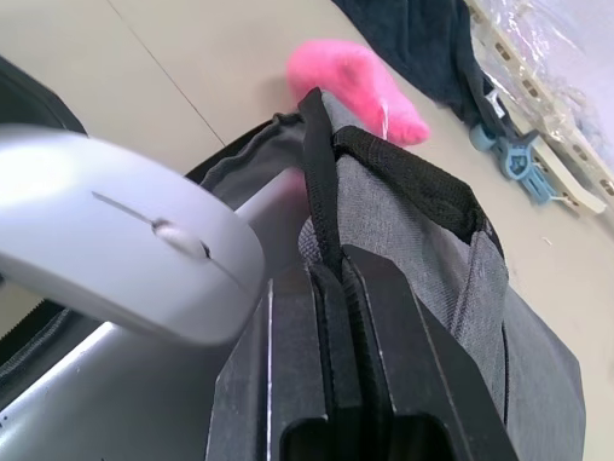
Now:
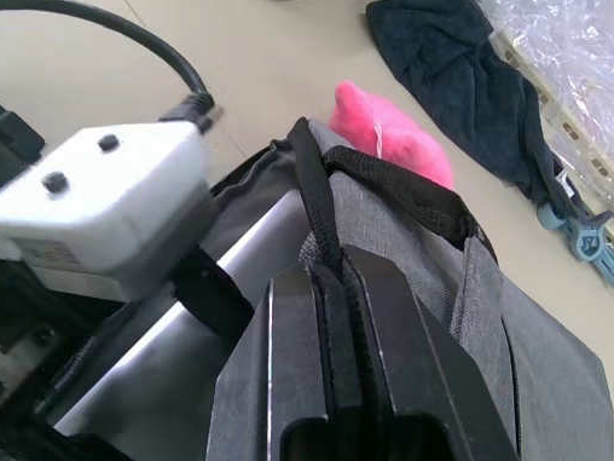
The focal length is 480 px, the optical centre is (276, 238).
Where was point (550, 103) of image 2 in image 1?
[483, 23]
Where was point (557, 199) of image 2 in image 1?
[487, 118]
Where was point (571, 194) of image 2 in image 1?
[501, 114]
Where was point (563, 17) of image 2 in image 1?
out of view
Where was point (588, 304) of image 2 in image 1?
[514, 220]
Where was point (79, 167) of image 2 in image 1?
moved
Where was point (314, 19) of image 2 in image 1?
out of view
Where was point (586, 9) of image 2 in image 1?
out of view
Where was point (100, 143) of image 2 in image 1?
moved
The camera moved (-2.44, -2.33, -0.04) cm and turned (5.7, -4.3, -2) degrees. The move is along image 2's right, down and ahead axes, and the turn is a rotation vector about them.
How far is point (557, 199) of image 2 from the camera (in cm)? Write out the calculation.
Match in image 1: (487, 118)
Lens distortion: small
With the camera's turn undone = (487, 118) rotated by (-5.7, 4.3, 2) degrees = (530, 172)
Disparity in x = 530 - 557 = -27 px
Pixels from centre = 530 - 276 = 254 px
Depth = (focal length * move right - pixels from centre * move ahead) / disparity = (480 * (-2.44) - 254 * (-0.04)) / (-27) = (-1171.2 - (-10.16)) / (-27) = -1161.04 / (-27) = 43.0 cm
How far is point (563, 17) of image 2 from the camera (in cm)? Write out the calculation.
Match in image 1: out of view, so can't triangulate
Depth ~ 47.2 cm
